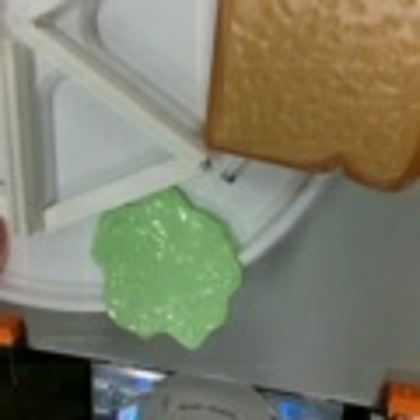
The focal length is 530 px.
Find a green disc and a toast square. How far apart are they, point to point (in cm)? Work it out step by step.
Green disc: at (169, 267), depth ≈ 24.0 cm
Toast square: at (320, 89), depth ≈ 18.6 cm
Offset in the image plane ≈ 8.9 cm
Depth offset = 24.0 − 18.6 = 5.4 cm
Distance = √(offset in the image plane² + depth offset²) = √(8.9² + 5.4²) = 10.4 cm
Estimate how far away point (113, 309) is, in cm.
25.2
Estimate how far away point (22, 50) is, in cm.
20.5
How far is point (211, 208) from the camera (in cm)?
23.4
